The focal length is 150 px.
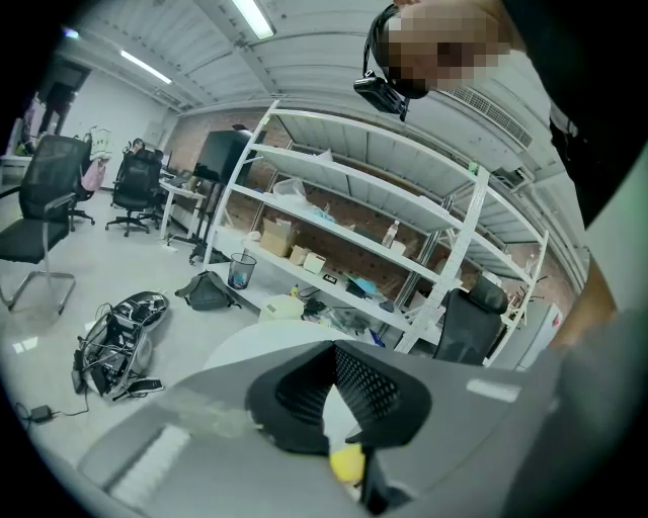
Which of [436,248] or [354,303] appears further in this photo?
[436,248]

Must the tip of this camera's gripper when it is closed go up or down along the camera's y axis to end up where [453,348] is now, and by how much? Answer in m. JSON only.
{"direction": "down", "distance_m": 0.413}

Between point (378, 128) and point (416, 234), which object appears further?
point (416, 234)

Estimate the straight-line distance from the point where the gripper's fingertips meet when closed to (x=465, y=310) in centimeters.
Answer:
93.5

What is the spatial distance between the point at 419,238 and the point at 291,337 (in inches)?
61.52

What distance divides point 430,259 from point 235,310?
1.942 meters

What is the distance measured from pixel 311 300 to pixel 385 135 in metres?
1.550

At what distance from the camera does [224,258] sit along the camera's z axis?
5.777ft

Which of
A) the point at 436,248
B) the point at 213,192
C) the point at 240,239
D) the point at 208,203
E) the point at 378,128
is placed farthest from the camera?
the point at 213,192

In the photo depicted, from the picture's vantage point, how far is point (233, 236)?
118.4cm

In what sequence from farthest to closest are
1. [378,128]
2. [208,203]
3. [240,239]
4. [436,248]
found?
1. [208,203]
2. [436,248]
3. [240,239]
4. [378,128]

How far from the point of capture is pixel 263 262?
1.782 metres

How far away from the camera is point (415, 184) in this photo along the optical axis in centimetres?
132.9

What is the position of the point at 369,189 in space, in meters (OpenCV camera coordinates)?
(0.336, -0.581, 1.133)

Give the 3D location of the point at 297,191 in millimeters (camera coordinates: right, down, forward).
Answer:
(-235, -553, 1123)

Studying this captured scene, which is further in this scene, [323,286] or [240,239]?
[240,239]

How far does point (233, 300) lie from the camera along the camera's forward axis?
1.207 metres

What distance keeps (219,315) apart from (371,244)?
1.271 metres

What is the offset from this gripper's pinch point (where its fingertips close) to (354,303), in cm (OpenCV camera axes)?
(18.4, 23.2, 91.5)

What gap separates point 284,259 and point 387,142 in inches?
48.90

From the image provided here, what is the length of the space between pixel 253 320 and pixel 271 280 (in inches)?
21.27

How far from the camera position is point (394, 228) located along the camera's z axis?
102.3cm

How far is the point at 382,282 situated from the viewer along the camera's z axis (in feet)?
5.116

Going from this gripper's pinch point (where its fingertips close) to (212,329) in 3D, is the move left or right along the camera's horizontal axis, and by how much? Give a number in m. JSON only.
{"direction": "left", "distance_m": 0.826}

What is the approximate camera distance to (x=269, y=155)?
1168mm

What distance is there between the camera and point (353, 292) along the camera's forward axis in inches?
43.38

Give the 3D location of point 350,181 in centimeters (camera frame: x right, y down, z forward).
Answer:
(19.1, -65.1, 114.1)
